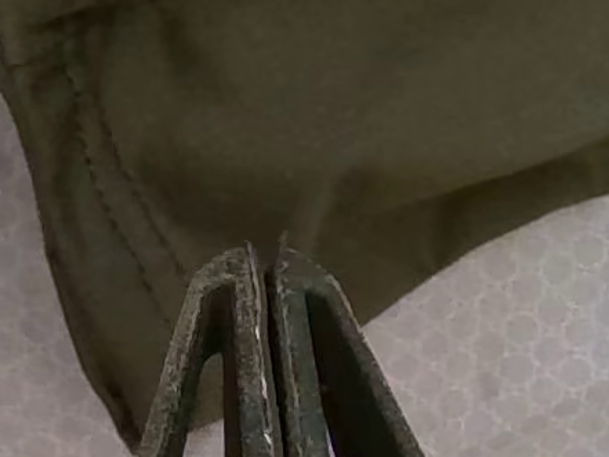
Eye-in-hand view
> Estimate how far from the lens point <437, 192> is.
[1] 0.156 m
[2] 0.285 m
1
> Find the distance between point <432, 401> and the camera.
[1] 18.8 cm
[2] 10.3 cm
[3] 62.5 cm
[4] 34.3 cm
1
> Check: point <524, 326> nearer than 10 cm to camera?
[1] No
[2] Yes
1
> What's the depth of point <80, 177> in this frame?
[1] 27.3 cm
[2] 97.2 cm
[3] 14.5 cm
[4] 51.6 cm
3
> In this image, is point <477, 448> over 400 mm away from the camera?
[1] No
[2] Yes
1
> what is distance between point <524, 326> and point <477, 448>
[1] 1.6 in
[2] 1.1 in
2
